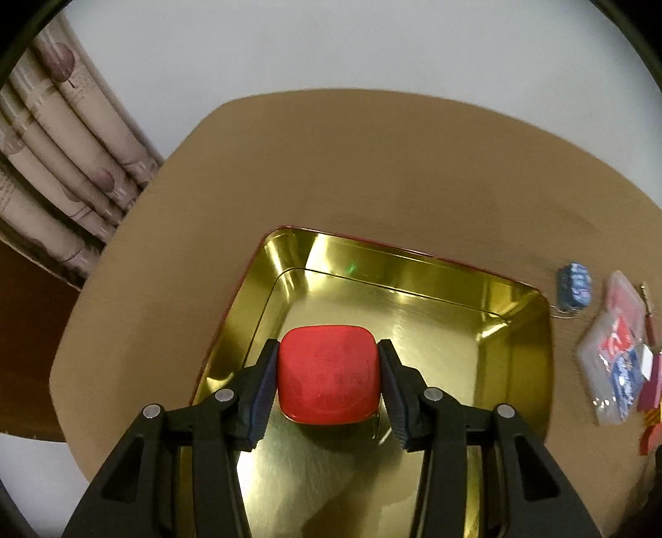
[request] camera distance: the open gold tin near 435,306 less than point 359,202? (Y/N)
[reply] Y
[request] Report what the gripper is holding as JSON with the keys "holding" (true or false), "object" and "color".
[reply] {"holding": true, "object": "rounded block-like object", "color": "red"}
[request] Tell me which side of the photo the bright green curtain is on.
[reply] The curtain is beige, not green; it's on the left.
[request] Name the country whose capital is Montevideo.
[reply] Uruguay.
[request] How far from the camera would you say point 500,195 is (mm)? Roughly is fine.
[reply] 194 millimetres
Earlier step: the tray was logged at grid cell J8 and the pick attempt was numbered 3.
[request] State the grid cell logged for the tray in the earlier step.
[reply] The tray was logged at grid cell J8.
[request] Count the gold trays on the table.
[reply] One gold tray.
